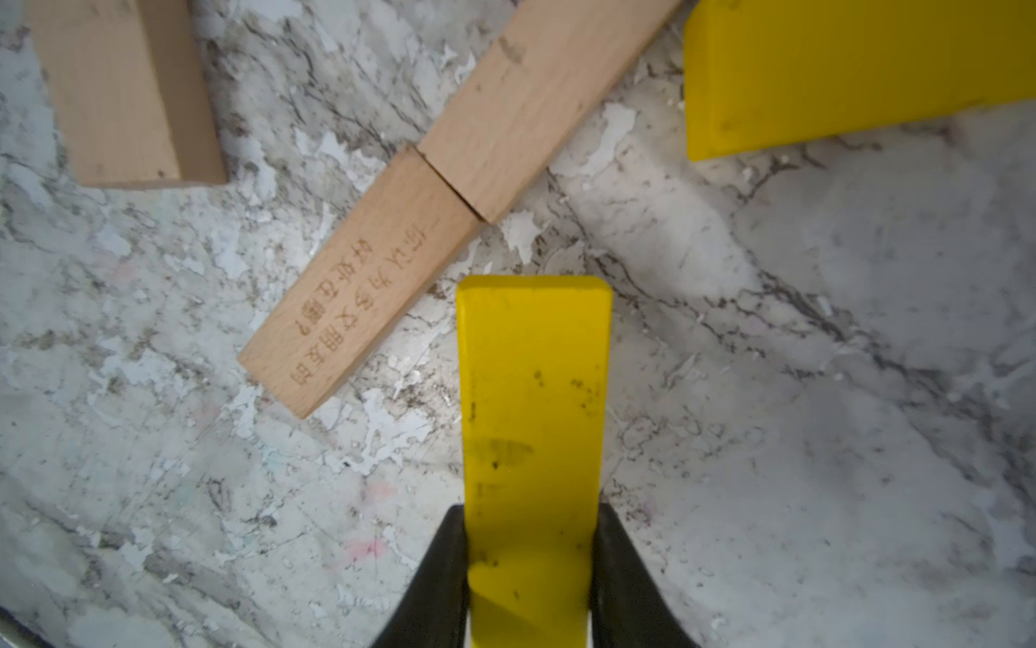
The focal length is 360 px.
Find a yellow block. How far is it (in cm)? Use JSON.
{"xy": [534, 325], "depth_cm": 6.9}
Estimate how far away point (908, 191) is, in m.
0.094
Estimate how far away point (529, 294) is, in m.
0.069
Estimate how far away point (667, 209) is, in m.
0.099
